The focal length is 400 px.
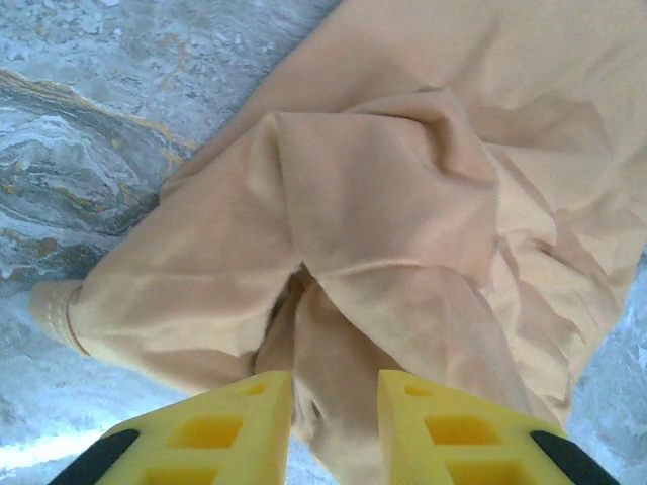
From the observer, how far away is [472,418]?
7.0 centimetres

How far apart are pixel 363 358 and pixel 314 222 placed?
0.046m

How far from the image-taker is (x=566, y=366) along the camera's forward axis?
0.900ft

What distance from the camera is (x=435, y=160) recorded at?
15.0 cm

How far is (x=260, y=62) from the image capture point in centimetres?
15.5

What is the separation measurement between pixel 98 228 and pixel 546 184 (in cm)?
23.4

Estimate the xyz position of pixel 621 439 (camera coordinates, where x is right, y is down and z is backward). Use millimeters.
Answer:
(302, 202, -405)

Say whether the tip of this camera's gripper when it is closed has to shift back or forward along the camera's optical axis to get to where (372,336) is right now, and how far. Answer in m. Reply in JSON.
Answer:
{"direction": "forward", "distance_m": 0.029}

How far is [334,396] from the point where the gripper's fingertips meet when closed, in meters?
0.033

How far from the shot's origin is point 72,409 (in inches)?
5.16

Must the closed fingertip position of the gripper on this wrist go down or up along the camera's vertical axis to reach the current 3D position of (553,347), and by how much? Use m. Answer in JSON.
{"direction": "down", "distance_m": 0.035}

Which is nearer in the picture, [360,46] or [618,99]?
[360,46]

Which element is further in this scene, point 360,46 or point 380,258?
point 360,46

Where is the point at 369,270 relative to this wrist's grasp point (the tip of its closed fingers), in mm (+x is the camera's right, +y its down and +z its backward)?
(11, -27, -29)

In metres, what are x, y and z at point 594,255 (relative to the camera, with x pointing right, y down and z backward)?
(0.198, 0.009, -0.291)

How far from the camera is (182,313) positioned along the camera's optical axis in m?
0.121

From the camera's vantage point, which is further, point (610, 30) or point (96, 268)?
point (610, 30)

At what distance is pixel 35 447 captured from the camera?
12.6 cm

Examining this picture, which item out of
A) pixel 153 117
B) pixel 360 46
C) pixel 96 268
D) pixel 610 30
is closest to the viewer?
pixel 96 268

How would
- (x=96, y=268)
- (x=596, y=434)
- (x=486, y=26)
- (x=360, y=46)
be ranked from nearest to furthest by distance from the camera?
(x=96, y=268) < (x=360, y=46) < (x=486, y=26) < (x=596, y=434)

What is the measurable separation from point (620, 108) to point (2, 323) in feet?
1.179

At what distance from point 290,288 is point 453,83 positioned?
4.97 inches

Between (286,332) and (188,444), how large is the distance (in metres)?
0.083

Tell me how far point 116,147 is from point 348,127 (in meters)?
0.078

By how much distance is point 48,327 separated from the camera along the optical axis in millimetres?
121

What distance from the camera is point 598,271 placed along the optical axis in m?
0.295

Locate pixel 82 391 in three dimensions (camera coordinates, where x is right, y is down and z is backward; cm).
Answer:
(-8.3, 5.0, -13.2)
